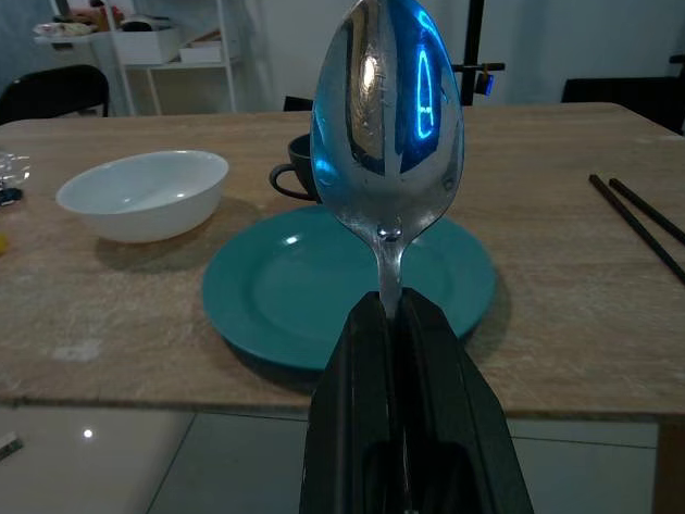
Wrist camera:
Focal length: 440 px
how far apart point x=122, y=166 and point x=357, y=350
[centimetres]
46.6 centimetres
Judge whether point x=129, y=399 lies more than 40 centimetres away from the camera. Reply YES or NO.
NO
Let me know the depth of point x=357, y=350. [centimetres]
7.7 centimetres
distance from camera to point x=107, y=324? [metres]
0.298 metres
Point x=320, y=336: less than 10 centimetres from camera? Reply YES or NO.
NO
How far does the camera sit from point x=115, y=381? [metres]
0.252 metres
